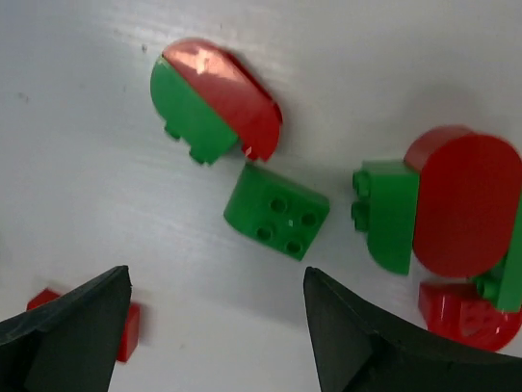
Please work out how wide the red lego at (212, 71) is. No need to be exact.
2 centimeters
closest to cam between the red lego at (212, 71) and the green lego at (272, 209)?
The red lego
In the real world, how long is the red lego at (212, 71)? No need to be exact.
6 centimeters
